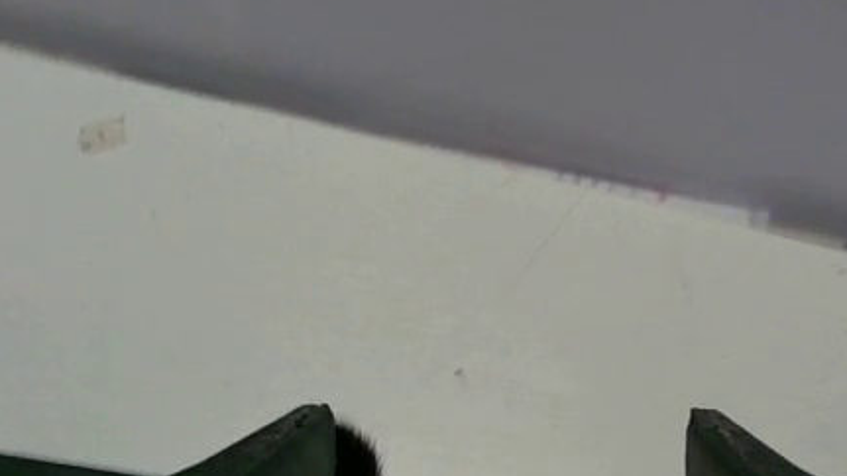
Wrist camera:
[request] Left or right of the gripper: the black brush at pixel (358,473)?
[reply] Left
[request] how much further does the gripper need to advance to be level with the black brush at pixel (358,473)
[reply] 2.9 cm
